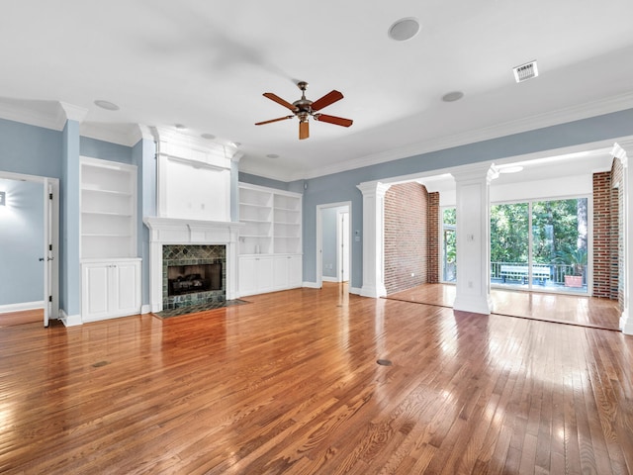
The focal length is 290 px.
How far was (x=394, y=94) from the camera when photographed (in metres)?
3.77

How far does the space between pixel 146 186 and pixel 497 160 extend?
5805 mm

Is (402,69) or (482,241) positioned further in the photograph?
(482,241)

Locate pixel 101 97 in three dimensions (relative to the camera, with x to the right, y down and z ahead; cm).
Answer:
(-280, -182, 382)

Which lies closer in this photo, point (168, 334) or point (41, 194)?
point (168, 334)

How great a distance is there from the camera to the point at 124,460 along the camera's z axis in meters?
1.58

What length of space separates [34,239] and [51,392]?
4.33 meters

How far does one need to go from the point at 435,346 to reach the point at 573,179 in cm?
603

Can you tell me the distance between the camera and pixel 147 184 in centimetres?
495

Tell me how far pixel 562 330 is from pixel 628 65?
319cm

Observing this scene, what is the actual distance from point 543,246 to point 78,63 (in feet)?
29.8

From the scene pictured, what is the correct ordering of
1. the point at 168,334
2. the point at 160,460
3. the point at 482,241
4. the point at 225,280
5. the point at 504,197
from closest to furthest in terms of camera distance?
the point at 160,460
the point at 168,334
the point at 482,241
the point at 225,280
the point at 504,197

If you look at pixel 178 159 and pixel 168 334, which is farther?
pixel 178 159

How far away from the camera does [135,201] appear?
16.8 ft

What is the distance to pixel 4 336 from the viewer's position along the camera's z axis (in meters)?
3.67

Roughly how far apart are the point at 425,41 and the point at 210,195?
4.39 meters

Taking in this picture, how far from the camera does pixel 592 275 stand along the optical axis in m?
6.32

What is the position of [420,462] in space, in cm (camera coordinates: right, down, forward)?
(56, 120, 157)

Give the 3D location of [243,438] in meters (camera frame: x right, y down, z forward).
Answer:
(-0.44, 1.21, 1.76)

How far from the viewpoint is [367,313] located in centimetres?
491

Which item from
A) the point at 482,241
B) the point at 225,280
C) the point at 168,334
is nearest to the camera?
the point at 168,334

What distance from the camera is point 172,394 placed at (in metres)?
2.29

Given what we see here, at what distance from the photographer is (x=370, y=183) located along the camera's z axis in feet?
20.9
